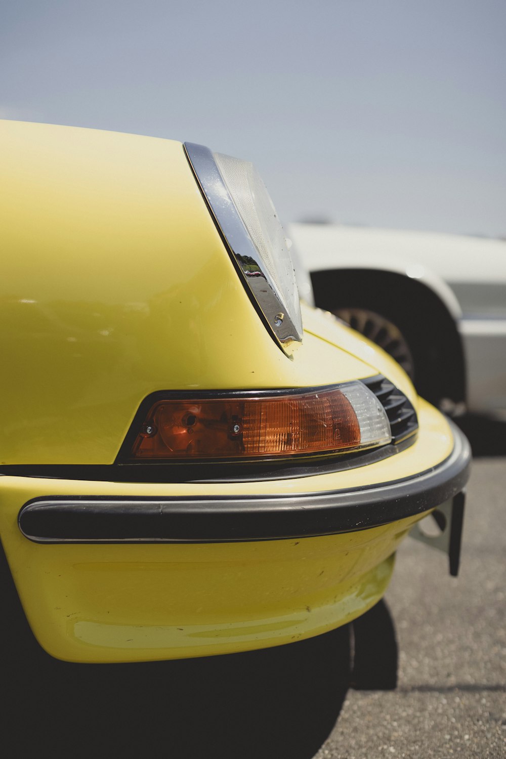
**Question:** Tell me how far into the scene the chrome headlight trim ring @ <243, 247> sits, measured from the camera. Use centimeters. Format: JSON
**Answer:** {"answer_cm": 51.5}

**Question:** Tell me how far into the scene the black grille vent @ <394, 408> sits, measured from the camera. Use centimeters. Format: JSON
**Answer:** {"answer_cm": 61.9}

